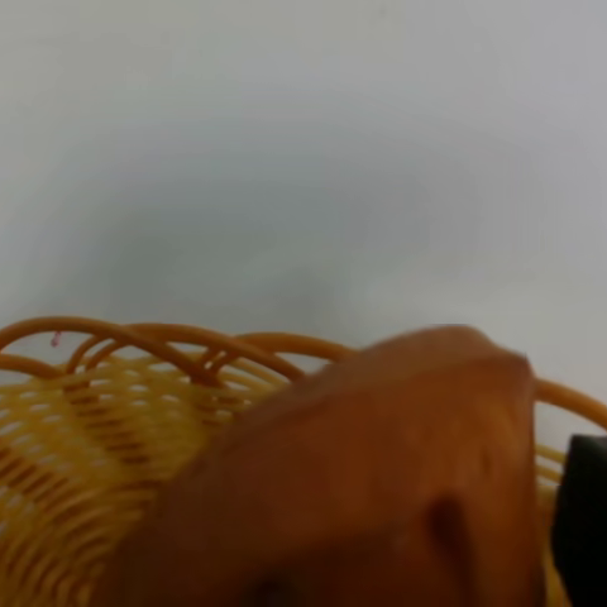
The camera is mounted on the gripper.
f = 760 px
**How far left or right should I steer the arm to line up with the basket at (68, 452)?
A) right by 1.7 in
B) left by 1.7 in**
B) left by 1.7 in

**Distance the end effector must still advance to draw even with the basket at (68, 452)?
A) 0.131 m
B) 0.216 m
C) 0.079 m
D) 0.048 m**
D) 0.048 m

